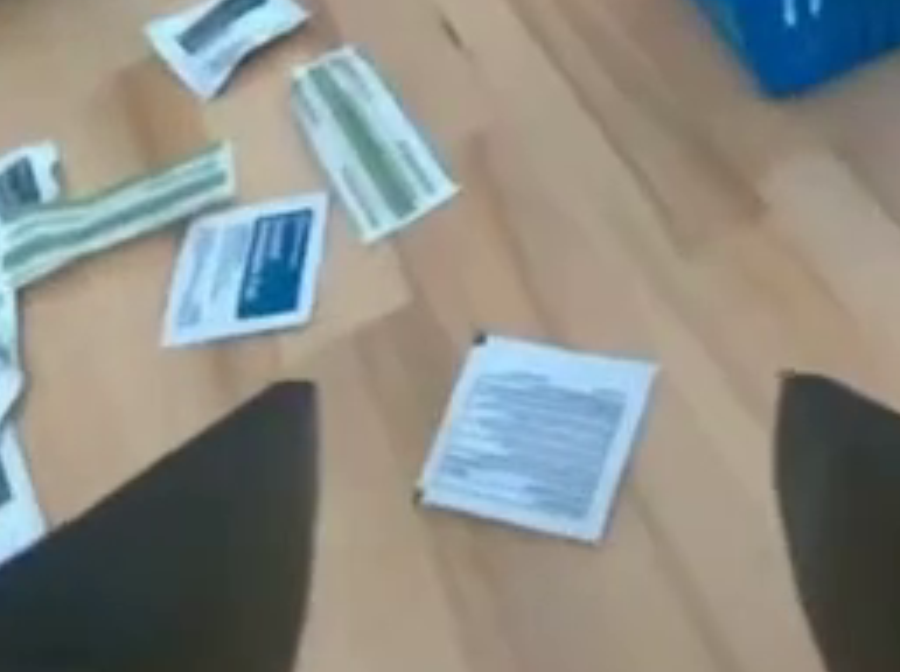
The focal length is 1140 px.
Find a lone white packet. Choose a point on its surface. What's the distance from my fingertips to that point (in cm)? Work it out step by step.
Where the fingertips would meet: pixel (559, 422), depth ~ 10.9 cm
Lone white packet: pixel (534, 435), depth ~ 28.0 cm
Forward = object depth - fingertip depth = 28.0 - 10.9 = 17.1 cm
Right of the fingertips ~ 1.0 cm
Down from the fingertips ~ 3.2 cm
Distance = sqrt(forward**2 + right**2 + down**2) = sqrt(17.1**2 + 1.0**2 + 3.2**2) = 17.4 cm
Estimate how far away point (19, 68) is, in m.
0.47
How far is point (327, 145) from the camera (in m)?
0.37
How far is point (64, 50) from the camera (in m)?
0.47
